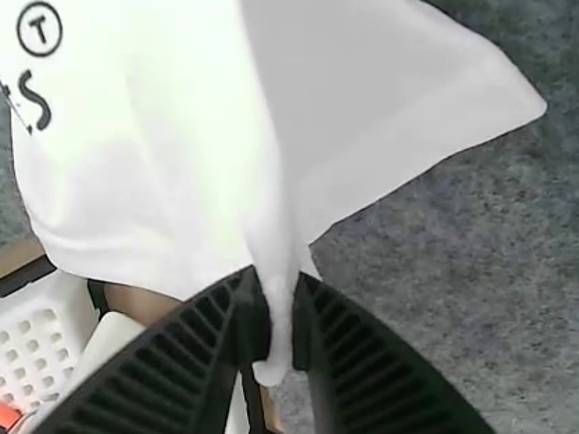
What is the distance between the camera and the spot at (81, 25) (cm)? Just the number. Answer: 14.6
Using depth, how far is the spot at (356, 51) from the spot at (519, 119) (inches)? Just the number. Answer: 1.7
